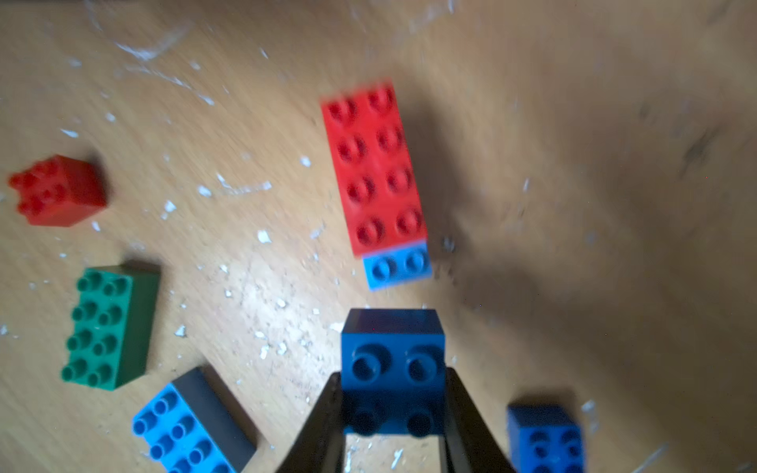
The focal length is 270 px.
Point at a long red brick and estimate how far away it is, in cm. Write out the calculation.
Pixel: (375, 168)
Edges: (355, 90), (391, 246)
Apparent span = sqrt((391 - 355)^2 + (246 - 90)^2) = 160 px
Physical span ≈ 6.2 cm
Distance from the camera = focal length * physical span / apparent span = 270 * 6.2 / 160 = 10.5 cm
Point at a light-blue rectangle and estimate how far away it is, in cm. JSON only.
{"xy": [188, 426], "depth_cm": 15.0}
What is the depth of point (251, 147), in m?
0.17
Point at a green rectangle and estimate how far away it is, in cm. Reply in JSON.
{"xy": [109, 328], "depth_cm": 15.9}
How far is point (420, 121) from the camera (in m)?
0.16
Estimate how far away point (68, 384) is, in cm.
18.0
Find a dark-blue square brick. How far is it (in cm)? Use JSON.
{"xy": [393, 360], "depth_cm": 8.2}
